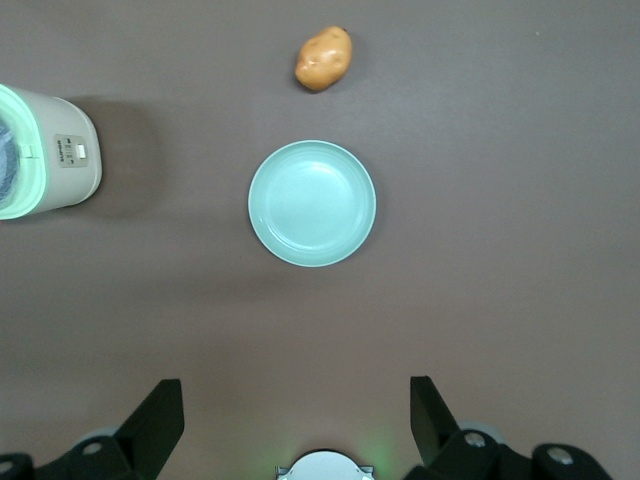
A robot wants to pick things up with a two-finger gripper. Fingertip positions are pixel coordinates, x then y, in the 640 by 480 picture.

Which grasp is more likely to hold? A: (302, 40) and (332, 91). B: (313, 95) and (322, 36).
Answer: A

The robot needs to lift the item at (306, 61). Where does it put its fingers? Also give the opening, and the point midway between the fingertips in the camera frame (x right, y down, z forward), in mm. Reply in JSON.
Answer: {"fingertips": [[308, 35], [340, 88]], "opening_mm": 86, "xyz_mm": [0, -259, 555]}

